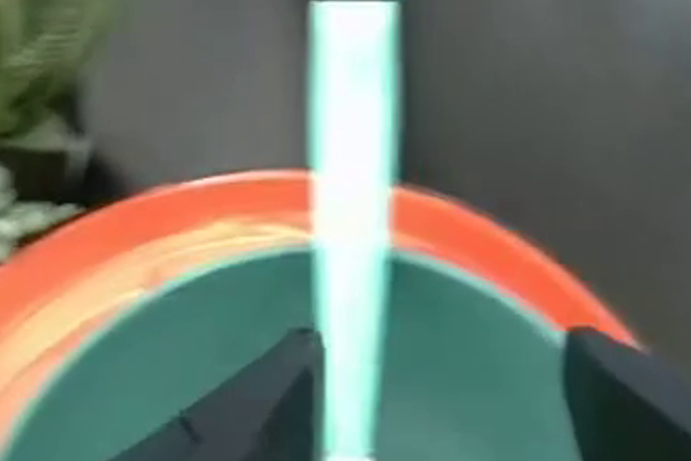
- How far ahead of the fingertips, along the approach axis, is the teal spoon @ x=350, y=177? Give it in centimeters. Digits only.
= 6.1
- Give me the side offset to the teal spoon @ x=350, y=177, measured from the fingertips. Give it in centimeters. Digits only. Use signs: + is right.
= -1.9
